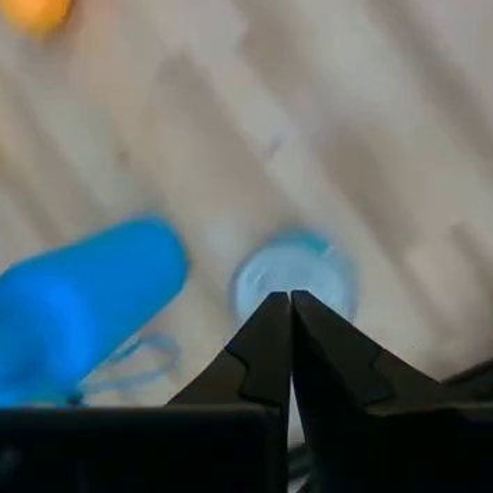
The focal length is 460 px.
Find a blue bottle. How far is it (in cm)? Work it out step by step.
Location: (55, 319)
Endpoints: (2, 275), (87, 375)
Size in the image = √((87 − 2)² + (375 − 275)²) = 131 px
True size ≈ 7.0 cm
Distance from the camera = focal length × true size ÷ size in the image = 460 × 7.0 ÷ 131 = 24.6 cm
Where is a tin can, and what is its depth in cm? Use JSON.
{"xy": [294, 279], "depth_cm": 30.6}
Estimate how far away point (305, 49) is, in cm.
29.6
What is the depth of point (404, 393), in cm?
6.1
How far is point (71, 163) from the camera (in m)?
0.365
